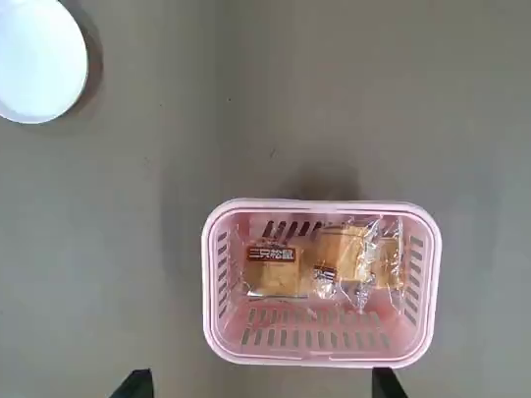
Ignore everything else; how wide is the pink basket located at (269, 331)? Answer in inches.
Just about 10.9 inches.
